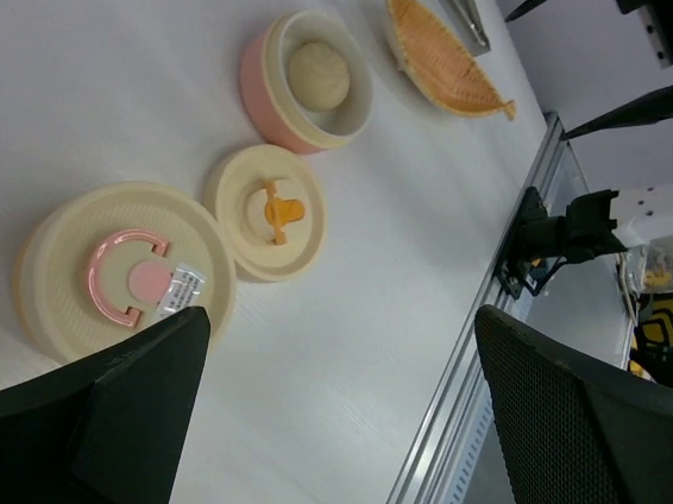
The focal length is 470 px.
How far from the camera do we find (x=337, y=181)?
0.467 meters

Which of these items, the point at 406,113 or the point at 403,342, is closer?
the point at 403,342

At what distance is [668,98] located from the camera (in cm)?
29.7

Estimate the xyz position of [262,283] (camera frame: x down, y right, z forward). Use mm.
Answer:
(27, -63, 394)

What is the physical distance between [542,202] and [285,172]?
0.574 m

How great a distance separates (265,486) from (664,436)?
0.376 metres

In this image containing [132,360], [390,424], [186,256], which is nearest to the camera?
[132,360]

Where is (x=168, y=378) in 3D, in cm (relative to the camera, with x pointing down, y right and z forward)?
(3.2, -4.3, 11.6)

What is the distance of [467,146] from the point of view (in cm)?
65.1

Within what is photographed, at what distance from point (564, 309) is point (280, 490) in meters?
0.651

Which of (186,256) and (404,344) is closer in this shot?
(186,256)

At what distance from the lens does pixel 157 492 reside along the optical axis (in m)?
0.110

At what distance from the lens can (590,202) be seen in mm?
644

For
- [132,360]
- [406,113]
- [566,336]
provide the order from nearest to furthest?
[132,360], [406,113], [566,336]

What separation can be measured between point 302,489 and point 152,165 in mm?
300

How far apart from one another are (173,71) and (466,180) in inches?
16.66

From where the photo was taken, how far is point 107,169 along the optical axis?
0.314 m

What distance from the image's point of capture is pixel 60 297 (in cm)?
23.2

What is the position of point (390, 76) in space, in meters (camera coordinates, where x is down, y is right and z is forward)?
(-0.203, 0.063, 0.540)

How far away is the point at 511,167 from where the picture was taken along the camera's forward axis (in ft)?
2.443

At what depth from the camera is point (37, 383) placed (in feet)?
0.281

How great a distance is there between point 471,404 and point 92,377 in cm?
58.7

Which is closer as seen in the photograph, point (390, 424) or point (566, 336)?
point (390, 424)
